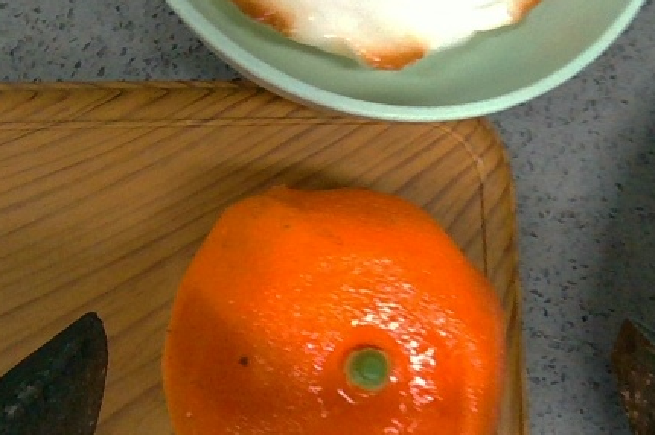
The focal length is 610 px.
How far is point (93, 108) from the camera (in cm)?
15.8
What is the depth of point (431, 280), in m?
0.11
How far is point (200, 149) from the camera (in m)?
0.16
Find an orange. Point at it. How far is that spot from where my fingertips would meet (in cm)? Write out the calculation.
Where the fingertips would meet: at (360, 338), depth ≈ 10.2 cm
Orange: at (335, 352), depth ≈ 10.6 cm
Ahead = object depth - fingertip depth = 10.6 - 10.2 = 0.4 cm
Right of the fingertips ≈ -0.4 cm
Down from the fingertips ≈ 0.3 cm
Total distance = sqrt(ahead^2 + right^2 + down^2) = sqrt(0.4^2 + (-0.4)^2 + 0.3^2) = 0.6 cm
